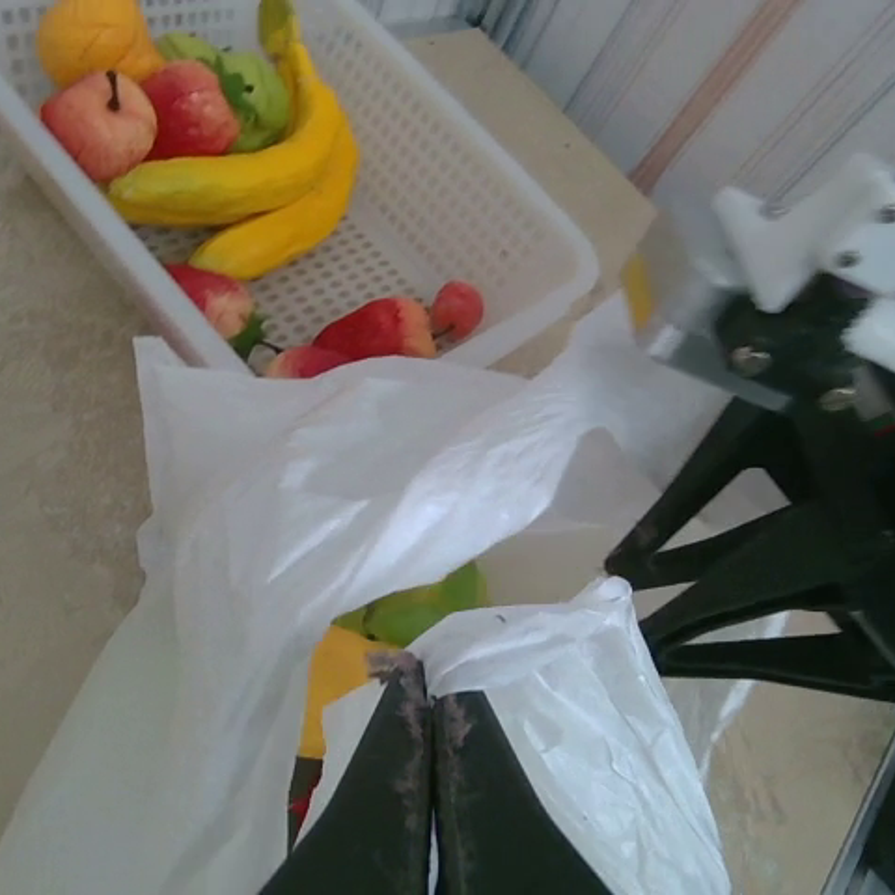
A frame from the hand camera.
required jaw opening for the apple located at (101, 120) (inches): 1.8
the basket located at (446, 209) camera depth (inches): 19.9
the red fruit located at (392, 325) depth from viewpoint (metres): 0.438
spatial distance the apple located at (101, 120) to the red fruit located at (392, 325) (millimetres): 185
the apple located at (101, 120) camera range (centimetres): 35.2
